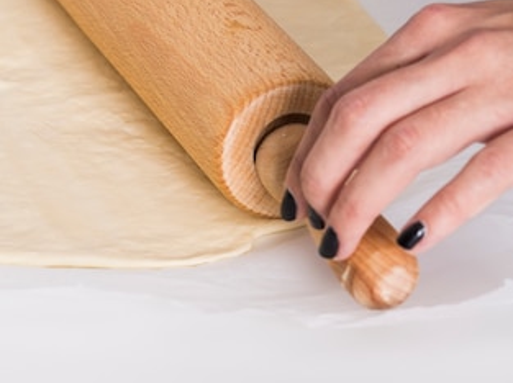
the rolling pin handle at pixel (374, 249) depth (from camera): 100.5 cm
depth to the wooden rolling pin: 111.2 cm
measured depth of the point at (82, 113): 115.6 cm
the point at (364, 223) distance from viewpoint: 99.3 cm
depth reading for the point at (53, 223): 107.0 cm
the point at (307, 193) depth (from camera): 101.4 cm
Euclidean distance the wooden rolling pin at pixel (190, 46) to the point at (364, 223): 15.5 cm
